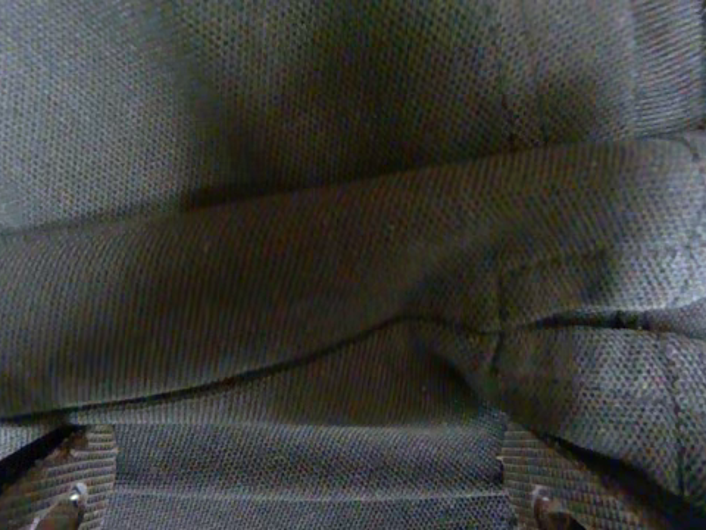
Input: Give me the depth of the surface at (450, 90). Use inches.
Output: 3.1 inches
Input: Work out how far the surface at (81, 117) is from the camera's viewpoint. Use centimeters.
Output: 8.0 centimeters
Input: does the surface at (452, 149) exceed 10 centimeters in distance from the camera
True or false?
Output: false
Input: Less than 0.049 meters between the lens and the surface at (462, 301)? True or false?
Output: false
